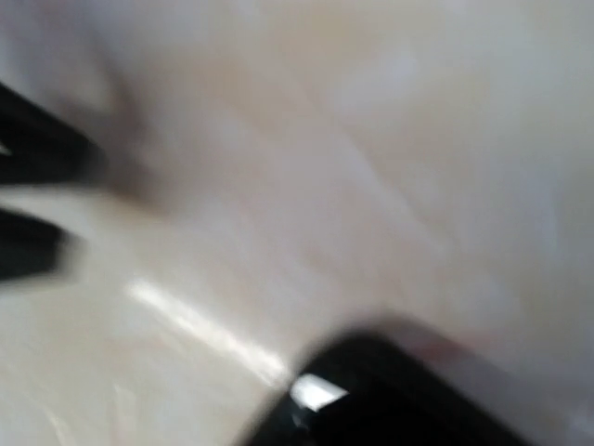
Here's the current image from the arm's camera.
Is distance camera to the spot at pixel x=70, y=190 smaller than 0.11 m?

no

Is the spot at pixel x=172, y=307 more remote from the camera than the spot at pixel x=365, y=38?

yes

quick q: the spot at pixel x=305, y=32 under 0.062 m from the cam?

no

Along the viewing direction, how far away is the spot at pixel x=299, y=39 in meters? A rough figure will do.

Relative to the camera, the spot at pixel x=299, y=39 sits at a depth of 0.11 m.

